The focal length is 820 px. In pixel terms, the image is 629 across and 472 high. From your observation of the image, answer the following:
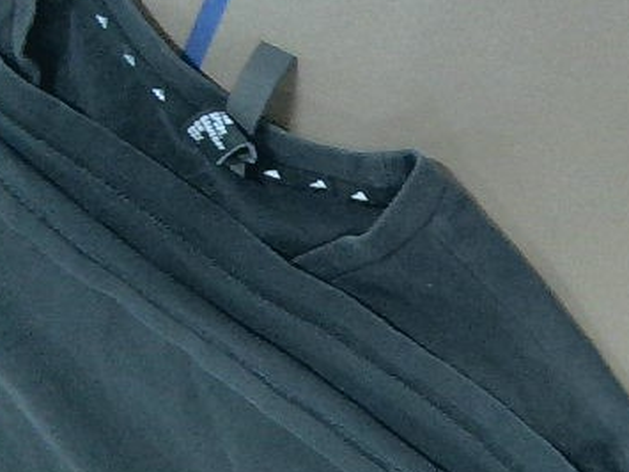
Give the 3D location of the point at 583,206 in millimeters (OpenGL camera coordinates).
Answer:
(101, 11, -299)

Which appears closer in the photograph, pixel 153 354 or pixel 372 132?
pixel 372 132

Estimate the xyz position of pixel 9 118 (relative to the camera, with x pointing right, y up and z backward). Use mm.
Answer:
(-134, 52, -377)

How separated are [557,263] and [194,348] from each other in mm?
170

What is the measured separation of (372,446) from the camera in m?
0.356

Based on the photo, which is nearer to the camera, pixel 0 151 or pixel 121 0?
pixel 121 0

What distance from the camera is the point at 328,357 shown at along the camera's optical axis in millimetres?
356

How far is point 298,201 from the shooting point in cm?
34.3

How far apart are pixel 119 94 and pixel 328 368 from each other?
0.474ft

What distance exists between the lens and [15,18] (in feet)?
1.164

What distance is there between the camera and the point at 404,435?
0.350 meters

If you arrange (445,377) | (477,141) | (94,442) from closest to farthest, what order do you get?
(477,141), (445,377), (94,442)

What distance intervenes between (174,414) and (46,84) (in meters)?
0.160

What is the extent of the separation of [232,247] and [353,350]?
6.8 centimetres

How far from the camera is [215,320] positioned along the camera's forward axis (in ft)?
1.225

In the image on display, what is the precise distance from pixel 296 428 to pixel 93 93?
169 millimetres

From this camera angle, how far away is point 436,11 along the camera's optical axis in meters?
0.303

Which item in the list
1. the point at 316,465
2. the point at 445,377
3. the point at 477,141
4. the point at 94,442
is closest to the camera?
the point at 477,141

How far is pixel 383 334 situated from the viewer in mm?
342

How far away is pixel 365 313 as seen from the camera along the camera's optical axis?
0.343 metres

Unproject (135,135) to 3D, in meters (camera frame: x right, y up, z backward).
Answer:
(-0.075, 0.042, -0.353)

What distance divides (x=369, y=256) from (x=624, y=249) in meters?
0.101
